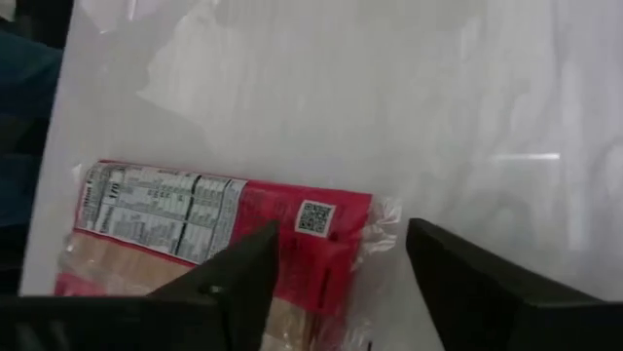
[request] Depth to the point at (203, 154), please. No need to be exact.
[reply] 150 mm.
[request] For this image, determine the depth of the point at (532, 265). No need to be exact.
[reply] 91 mm.
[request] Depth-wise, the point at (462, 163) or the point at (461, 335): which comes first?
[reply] The point at (461, 335).
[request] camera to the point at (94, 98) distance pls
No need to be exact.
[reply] 195 mm.
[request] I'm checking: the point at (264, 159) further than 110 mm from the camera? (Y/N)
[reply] Y.
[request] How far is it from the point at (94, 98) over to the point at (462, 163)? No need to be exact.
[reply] 212 mm.
